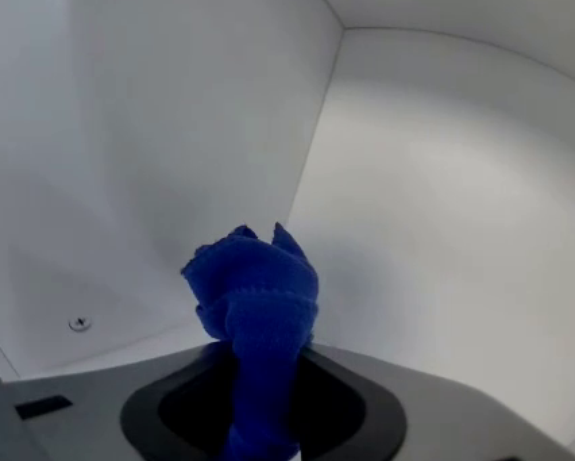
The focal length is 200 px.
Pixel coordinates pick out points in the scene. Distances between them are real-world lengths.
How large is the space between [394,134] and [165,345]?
24.7 centimetres

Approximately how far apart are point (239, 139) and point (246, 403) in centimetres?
15.2

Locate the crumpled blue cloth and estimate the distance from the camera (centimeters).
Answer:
(257,289), 8.6 centimeters

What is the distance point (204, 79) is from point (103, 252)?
110 mm

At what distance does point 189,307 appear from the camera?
15.3cm

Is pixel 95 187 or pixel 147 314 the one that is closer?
pixel 95 187

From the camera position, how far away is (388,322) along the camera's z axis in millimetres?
159

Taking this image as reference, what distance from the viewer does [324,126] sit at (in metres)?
0.181

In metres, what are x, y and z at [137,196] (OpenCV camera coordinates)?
(-0.079, -0.019, 0.091)

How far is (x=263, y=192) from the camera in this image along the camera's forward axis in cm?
17.0

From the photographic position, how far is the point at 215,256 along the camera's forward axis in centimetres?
9.1

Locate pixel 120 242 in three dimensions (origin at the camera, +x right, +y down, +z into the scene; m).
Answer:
(-0.092, 0.006, 0.092)

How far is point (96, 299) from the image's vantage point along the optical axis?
8.7 centimetres

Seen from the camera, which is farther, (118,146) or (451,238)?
(451,238)

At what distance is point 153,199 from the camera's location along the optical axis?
9.9 centimetres

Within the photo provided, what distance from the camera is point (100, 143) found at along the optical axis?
68 millimetres

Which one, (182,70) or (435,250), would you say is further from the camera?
(435,250)

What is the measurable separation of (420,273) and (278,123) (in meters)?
0.159
